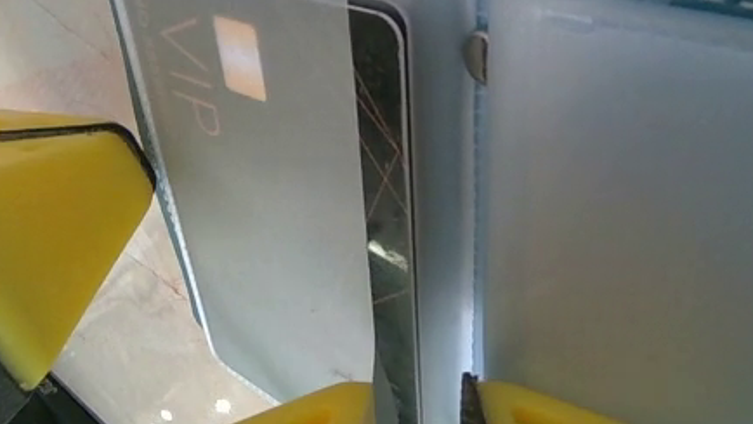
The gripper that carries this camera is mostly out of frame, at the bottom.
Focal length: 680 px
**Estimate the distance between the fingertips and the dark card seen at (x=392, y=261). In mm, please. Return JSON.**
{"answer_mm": 22}

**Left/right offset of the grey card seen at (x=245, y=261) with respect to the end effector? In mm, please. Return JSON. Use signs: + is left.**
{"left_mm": 30}

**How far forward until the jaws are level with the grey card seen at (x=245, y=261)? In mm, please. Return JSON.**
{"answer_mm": 29}

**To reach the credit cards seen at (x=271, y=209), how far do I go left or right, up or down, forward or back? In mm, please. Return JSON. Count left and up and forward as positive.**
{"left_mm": 23, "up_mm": 20, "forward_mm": 22}

